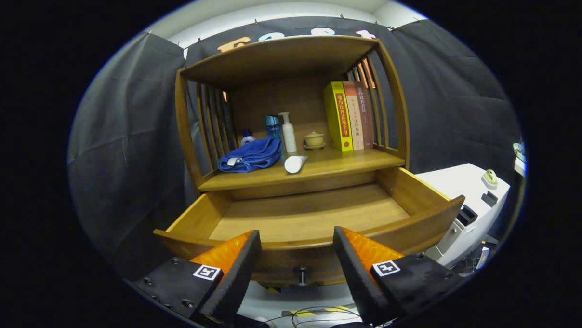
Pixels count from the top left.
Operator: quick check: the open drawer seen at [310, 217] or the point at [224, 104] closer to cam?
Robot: the open drawer seen at [310, 217]
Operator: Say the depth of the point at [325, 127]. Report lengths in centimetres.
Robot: 65.7 centimetres
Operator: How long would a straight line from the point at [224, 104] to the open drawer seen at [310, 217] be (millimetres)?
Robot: 598 millimetres
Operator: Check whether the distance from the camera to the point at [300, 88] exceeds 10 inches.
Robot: yes
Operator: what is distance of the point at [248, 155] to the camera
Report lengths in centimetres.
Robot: 45.2 centimetres
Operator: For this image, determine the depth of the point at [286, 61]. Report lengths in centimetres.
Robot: 40.2 centimetres
